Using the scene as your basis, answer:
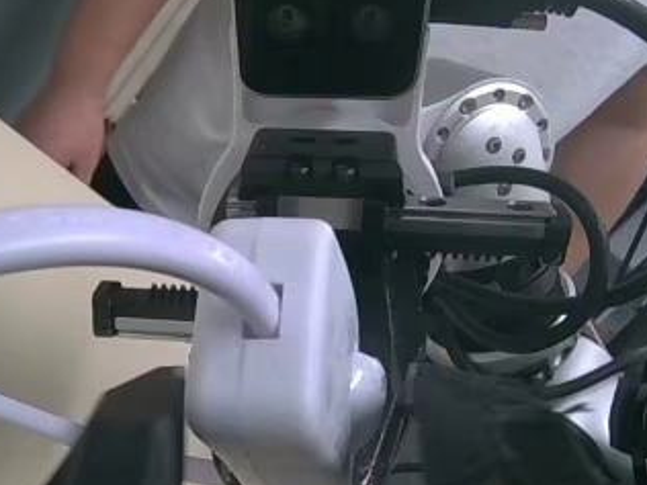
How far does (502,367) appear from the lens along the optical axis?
1.061 feet

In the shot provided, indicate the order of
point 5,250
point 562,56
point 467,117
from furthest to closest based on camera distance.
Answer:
point 562,56 > point 467,117 > point 5,250

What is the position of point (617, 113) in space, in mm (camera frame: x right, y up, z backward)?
(283, 124, -832)

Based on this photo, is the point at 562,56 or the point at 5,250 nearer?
the point at 5,250

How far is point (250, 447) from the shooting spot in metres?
0.087

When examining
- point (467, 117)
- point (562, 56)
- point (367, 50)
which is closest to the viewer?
point (367, 50)

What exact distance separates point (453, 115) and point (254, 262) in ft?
0.911

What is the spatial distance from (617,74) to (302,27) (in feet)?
2.208

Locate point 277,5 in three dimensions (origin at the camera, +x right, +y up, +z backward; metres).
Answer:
(-0.011, 0.053, -0.185)

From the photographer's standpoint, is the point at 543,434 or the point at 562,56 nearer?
the point at 543,434

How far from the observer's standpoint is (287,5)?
0.185 metres

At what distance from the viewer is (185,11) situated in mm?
781

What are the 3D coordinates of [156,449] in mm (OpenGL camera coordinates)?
(-17, -21, -79)

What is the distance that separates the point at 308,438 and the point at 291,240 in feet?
0.078

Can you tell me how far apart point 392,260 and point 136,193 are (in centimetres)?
65.4

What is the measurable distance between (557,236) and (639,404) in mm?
190

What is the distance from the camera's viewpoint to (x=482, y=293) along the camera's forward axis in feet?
0.927

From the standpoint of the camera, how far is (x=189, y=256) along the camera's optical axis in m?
0.077

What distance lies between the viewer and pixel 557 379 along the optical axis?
35.0cm

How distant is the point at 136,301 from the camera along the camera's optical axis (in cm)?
19.2

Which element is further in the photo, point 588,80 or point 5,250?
point 588,80

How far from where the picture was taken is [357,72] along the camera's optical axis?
0.197m
